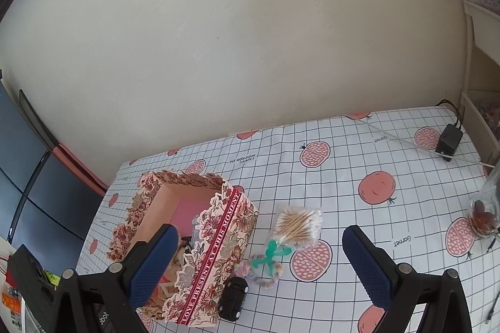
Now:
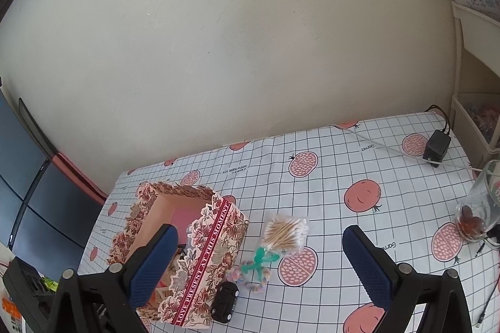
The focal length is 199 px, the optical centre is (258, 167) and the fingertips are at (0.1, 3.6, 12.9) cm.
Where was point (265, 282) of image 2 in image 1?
[277, 277]
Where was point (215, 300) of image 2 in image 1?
[222, 297]
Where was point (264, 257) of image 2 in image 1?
[276, 250]
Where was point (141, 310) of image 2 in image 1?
[143, 308]
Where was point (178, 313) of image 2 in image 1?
[184, 312]
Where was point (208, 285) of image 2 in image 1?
[216, 281]
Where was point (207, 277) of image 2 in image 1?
[215, 272]
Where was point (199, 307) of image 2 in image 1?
[206, 304]
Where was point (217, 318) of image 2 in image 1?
[225, 316]
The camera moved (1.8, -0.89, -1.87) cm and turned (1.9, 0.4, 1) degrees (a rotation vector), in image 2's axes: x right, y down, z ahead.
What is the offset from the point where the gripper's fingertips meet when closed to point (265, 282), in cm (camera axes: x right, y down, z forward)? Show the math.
In image 1: (277, 277)
Lens distortion: too large to triangulate
Depth by eye ≈ 28.8 cm
Right of the camera ≈ 1.1 cm
Down from the camera ≈ 18.9 cm
Offset = (right, down, depth) - fingertips = (1.1, 18.9, 28.8) - (0.1, 3.6, 12.9) = (1.0, 15.3, 15.9) cm
Between the fingers? no
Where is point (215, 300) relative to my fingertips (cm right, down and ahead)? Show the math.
In image 1: (222, 297)
Lens distortion: too large to triangulate
Depth by eye ≈ 27.0 cm
Right of the camera ≈ -7.2 cm
Down from the camera ≈ 22.1 cm
Offset = (right, down, depth) - fingertips = (-7.2, 22.1, 27.0) - (0.1, 3.6, 12.9) = (-7.3, 18.5, 14.1) cm
Between the fingers? no
